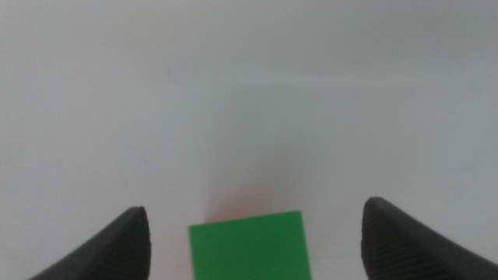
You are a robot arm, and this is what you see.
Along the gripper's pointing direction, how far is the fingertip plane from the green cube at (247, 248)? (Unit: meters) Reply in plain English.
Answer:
The gripper's remaining advance to be level with the green cube at (247, 248) is 0.017 m.
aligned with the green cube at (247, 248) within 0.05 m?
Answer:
Yes
